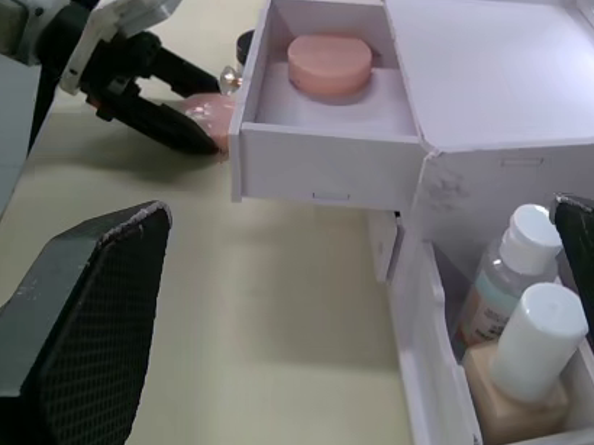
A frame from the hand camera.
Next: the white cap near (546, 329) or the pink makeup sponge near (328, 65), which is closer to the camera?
The white cap
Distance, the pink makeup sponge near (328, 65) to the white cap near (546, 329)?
Around 0.202 m
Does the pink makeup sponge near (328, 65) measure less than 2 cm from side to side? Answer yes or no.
No
